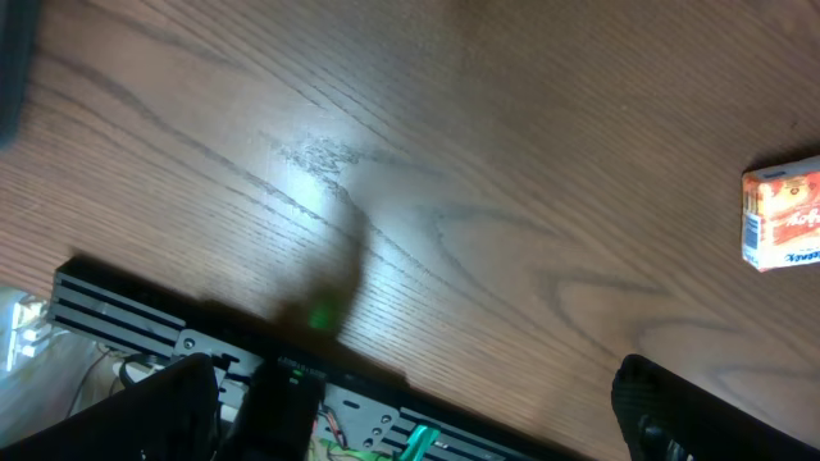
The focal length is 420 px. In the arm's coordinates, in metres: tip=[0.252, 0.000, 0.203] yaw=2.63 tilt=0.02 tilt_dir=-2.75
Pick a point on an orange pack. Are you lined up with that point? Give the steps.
Orange pack: pixel (782, 187)
Going straight down, the gripper lands at: (409, 146)
Offset right in the picture ≈ 0.250 m
Offset up in the picture ≈ -0.018 m
Picture right, in the arm's axes = (cos(yaw), sin(yaw)) = (cos(2.63), sin(2.63)) = (-0.872, 0.490)
Picture up, in the arm's axes = (-sin(yaw), cos(yaw)) = (-0.490, -0.872)
Move = offset right × picture right + offset up × picture up = 0.250 × (-0.872, 0.490) + (-0.018) × (-0.490, -0.872) = (-0.209, 0.138) m
Goal = tip + move = (0.252, 0.000) + (-0.209, 0.138) = (0.043, 0.138) m
Length of the move = √((-0.209)² + 0.138²) = 0.250 m
Lined up (within 0.02 m)? 0.250 ≥ 0.02, so no
